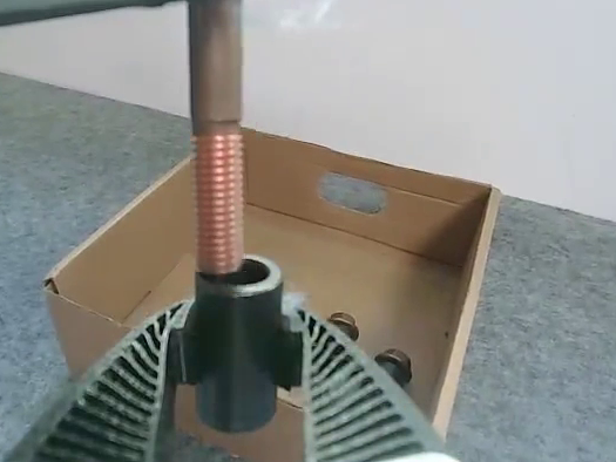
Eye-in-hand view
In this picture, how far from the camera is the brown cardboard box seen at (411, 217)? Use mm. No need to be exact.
About 368 millimetres.

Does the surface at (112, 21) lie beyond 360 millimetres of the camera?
Yes.

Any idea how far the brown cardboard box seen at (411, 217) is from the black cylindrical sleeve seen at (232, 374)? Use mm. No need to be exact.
About 275 millimetres.

